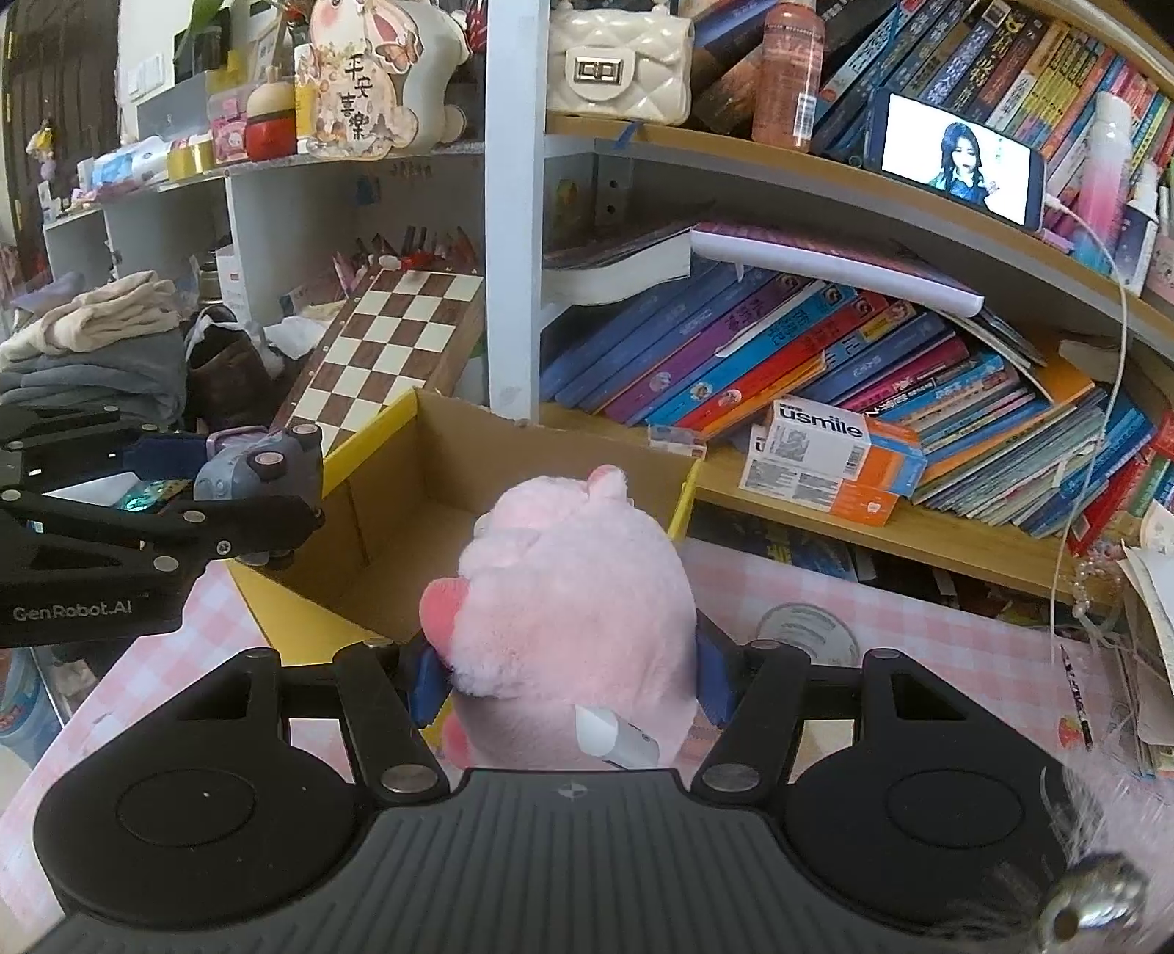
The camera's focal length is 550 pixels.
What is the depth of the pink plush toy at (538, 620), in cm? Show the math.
True size ≈ 5.8 cm
Opposite edges: (422, 626), (694, 613)
Apparent size = sqrt((694 - 422)^2 + (626 - 613)^2) = 272 px
Depth = focal length * true size / apparent size = 550 * 5.8 / 272 = 11.7 cm
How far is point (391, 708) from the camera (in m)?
0.072
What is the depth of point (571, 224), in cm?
53.8
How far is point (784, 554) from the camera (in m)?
0.557
